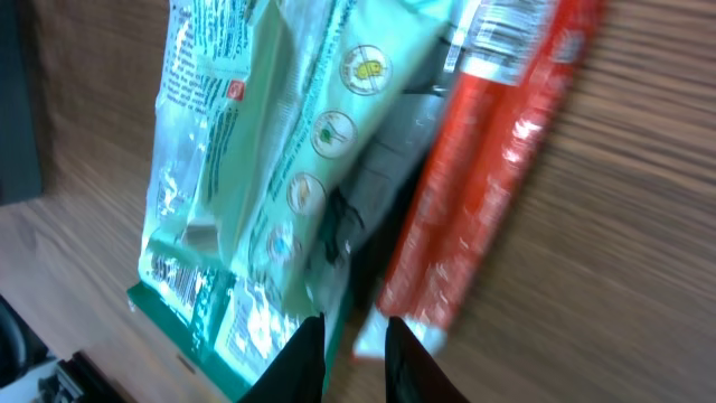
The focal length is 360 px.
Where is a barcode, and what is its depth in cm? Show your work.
Position in the image: (510, 20)
Edges: (471, 27), (537, 44)
Span in the image = √((537 - 471)² + (44 - 27)²) = 68 px
Physical span ≈ 1.7 cm
Distance = focal length · physical span / span in the image = 360 · 1.7 / 68 = 9.0 cm
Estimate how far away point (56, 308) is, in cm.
37.0
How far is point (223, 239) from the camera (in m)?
0.124
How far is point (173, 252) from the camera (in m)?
0.139
